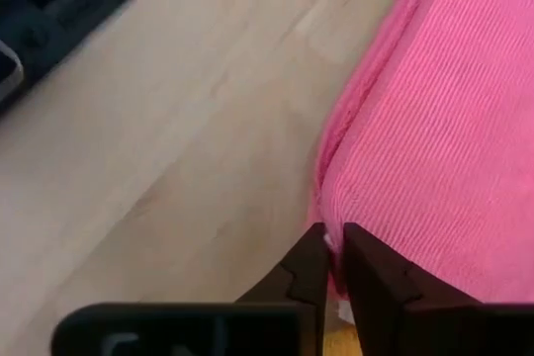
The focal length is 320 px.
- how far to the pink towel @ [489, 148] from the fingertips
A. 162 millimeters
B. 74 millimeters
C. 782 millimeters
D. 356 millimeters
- B
